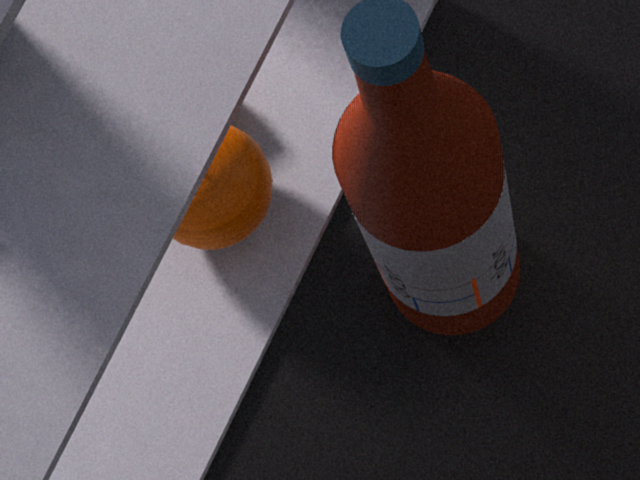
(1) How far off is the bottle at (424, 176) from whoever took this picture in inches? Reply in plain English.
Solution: The bottle at (424, 176) lies at roughly 24.5 inches from the camera.
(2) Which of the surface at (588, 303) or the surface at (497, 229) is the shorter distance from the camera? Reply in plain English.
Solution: When the surface at (588, 303) and the surface at (497, 229) are compared by distance to the camera, the closer is the surface at (497, 229).
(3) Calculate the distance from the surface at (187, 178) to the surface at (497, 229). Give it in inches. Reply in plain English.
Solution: The actual distance between the surface at (187, 178) and the surface at (497, 229) is close to 6.1 inches.
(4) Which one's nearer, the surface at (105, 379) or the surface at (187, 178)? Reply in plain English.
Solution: Of the surface at (105, 379) and the surface at (187, 178), the shallower in depth is the surface at (187, 178).
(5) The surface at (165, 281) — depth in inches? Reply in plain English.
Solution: Seen from the camera, the surface at (165, 281) lies at a depth of 33.5 inches.
